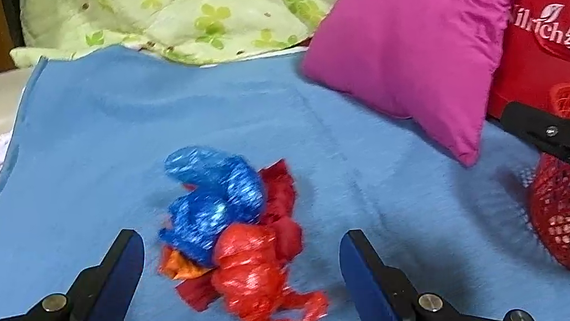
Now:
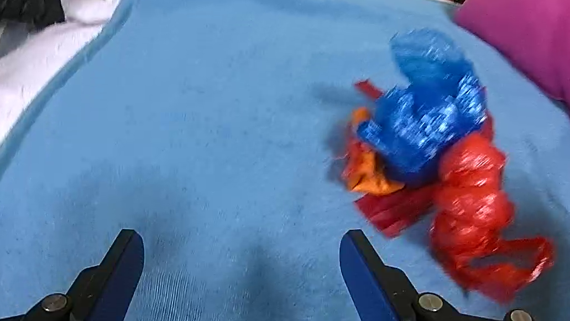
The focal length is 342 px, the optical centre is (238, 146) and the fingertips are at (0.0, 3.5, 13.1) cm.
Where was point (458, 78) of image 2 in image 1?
[225, 175]
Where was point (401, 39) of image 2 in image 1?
[173, 159]
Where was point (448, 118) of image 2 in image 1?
[216, 215]
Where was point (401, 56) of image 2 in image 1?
[173, 172]
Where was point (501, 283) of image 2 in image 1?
out of view
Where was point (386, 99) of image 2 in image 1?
[171, 210]
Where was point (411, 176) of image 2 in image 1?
[203, 263]
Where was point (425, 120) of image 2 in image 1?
[198, 221]
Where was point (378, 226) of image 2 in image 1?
[190, 304]
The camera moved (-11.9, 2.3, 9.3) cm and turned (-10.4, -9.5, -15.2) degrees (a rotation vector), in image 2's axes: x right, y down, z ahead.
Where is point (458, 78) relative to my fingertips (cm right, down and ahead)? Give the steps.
Match in image 1: (225, 175)
Lens distortion: too large to triangulate
Depth by eye ≈ 20.2 cm
Right of the camera ≈ 15.5 cm
Down from the camera ≈ -4.8 cm
Offset = (right, down, depth) − fingertips = (15.5, -4.8, 20.2) − (0.0, 3.5, 13.1) = (15.5, -8.3, 7.1) cm
Between the fingers? no
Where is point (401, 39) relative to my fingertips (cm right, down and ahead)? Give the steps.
Match in image 1: (173, 159)
Lens distortion: too large to triangulate
Depth by eye ≈ 21.5 cm
Right of the camera ≈ 11.6 cm
Down from the camera ≈ -7.6 cm
Offset = (right, down, depth) − fingertips = (11.6, -7.6, 21.5) − (0.0, 3.5, 13.1) = (11.6, -11.1, 8.4) cm
Between the fingers? no
